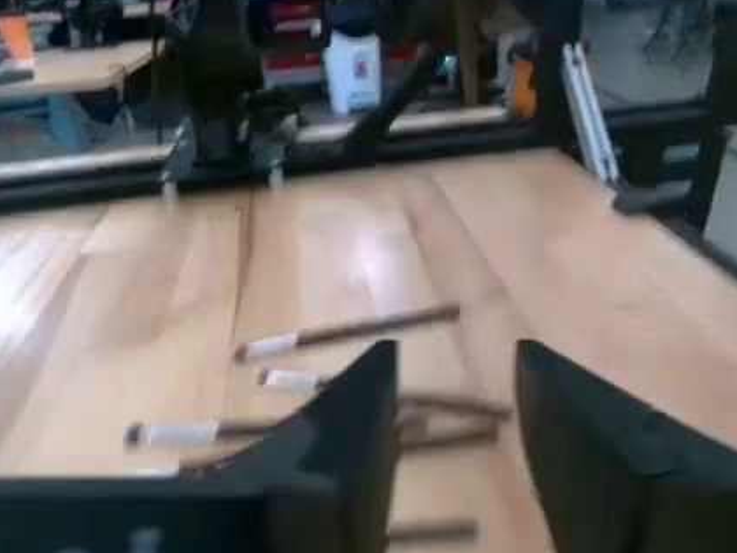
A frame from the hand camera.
The difference in camera distance, the spot at pixel (x=623, y=85) minus the spot at pixel (x=357, y=502), is 312 cm.
Of the pair the spot at pixel (x=290, y=137) and the spot at pixel (x=530, y=406), the one farther out is the spot at pixel (x=290, y=137).
Seen from the camera, the spot at pixel (x=388, y=129) lies at a depth of 60 cm.
Relative to the camera, the spot at pixel (x=478, y=186) sits at a depth of 54 cm.
